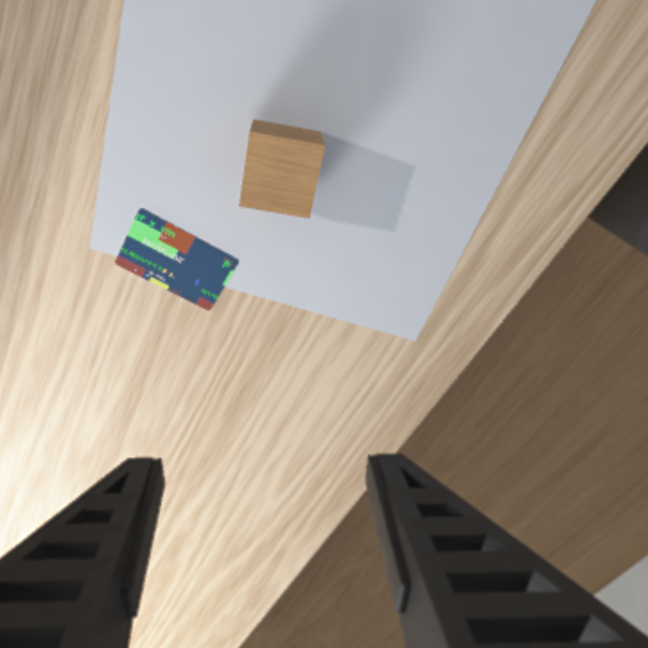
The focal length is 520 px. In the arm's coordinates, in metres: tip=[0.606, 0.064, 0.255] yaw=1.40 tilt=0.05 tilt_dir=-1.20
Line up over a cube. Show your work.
Cube: pixel (280, 169)
Spot straight below the gripper: (278, 152)
Error right in the image: about 0.001 m
Error up in the image: about -0.011 m
Image right, in the arm's axes = (cos(yaw), sin(yaw)) = (cos(1.40), sin(1.40)) = (0.170, 0.985)
Image up, in the arm's axes = (-sin(yaw), cos(yaw)) = (-0.985, 0.170)
Move = error right * image right + error up * image up = 0.001 * (0.170, 0.985) + (-0.011) * (-0.985, 0.170) = (0.011, -0.001) m
New position = tip + move = (0.606, 0.064) + (0.011, -0.001) = (0.617, 0.063) m
Length of the move = sqrt(0.011^2 + (-0.001)^2) = 0.011 m
Lined up to begin with (within 0.02 m)? 0.011 < 0.02, so yes
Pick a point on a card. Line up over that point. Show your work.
Card: pixel (176, 259)
Spot straight below the gripper: (278, 152)
Error right in the image: about -0.081 m
Error up in the image: about -0.093 m
Image right, in the arm's axes = (cos(yaw), sin(yaw)) = (cos(1.40), sin(1.40)) = (0.170, 0.985)
Image up, in the arm's axes = (-sin(yaw), cos(yaw)) = (-0.985, 0.170)
Move = error right * image right + error up * image up = -0.081 * (0.170, 0.985) + (-0.093) * (-0.985, 0.170) = (0.078, -0.096) m
New position = tip + move = (0.606, 0.064) + (0.078, -0.096) = (0.684, -0.032) m
Length of the move = sqrt(0.078^2 + (-0.096)^2) = 0.124 m
Lined up to begin with (within 0.02 m)? 0.124 >= 0.02, so no
